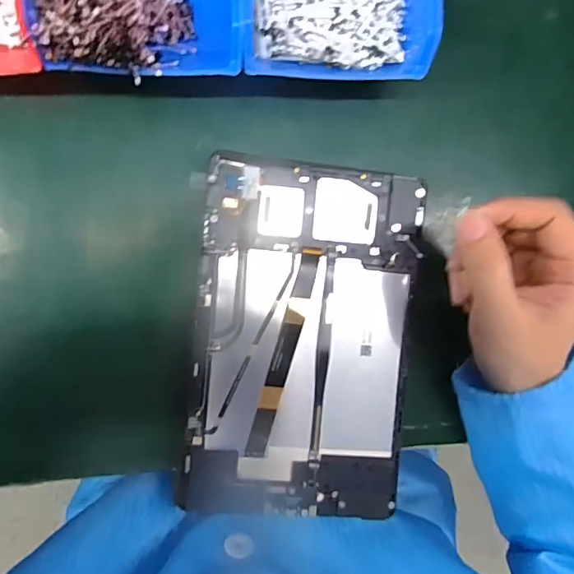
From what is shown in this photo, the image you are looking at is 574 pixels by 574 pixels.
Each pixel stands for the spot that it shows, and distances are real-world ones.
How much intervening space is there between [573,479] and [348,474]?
143 mm

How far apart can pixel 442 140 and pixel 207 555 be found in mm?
333

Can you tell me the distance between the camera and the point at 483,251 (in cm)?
26.9

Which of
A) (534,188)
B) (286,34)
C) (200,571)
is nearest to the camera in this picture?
(200,571)

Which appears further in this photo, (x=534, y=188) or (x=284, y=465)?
(x=534, y=188)

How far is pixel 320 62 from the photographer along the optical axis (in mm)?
336

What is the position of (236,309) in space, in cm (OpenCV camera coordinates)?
(-3.5, 1.5, 33.2)

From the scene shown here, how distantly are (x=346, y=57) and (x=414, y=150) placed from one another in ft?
0.272

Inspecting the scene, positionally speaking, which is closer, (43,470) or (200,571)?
(200,571)

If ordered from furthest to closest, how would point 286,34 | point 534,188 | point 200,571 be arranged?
point 534,188 > point 286,34 > point 200,571

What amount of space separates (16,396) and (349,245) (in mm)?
257

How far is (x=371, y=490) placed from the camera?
0.342 meters

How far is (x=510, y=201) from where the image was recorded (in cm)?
26.8

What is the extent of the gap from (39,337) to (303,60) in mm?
268

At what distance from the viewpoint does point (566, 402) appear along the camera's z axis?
298 mm

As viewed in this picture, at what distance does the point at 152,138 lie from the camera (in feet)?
1.138

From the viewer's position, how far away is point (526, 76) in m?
0.375

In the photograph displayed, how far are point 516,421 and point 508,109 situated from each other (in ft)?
0.755

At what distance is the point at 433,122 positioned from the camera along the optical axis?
1.173ft

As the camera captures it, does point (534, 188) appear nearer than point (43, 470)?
No

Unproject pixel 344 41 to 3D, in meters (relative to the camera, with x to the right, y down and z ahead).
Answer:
(0.039, -0.169, 0.335)

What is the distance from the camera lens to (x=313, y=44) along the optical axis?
1.100ft

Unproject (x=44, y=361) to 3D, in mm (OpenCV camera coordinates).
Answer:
(-172, 53, 345)
